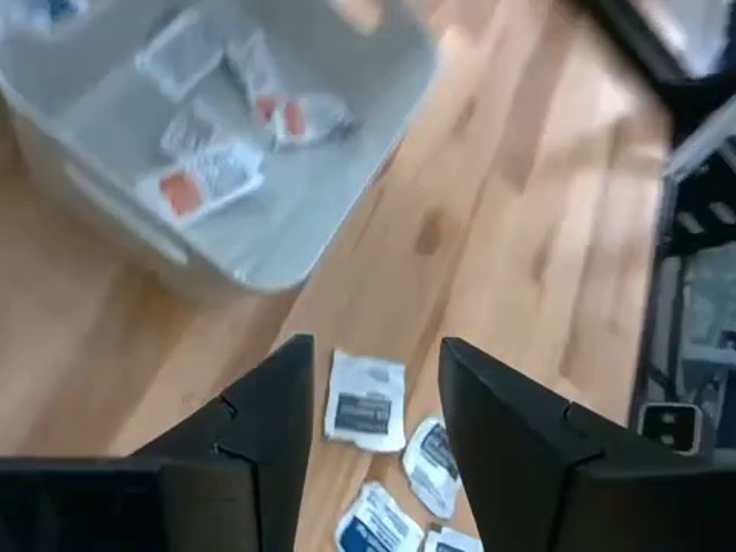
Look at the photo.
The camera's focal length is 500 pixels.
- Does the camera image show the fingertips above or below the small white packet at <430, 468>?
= above
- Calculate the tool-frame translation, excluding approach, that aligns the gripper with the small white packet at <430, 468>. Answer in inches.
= 2 right, then 6 down
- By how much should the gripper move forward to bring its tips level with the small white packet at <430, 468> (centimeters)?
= 15
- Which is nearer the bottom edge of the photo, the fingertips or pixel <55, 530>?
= pixel <55, 530>
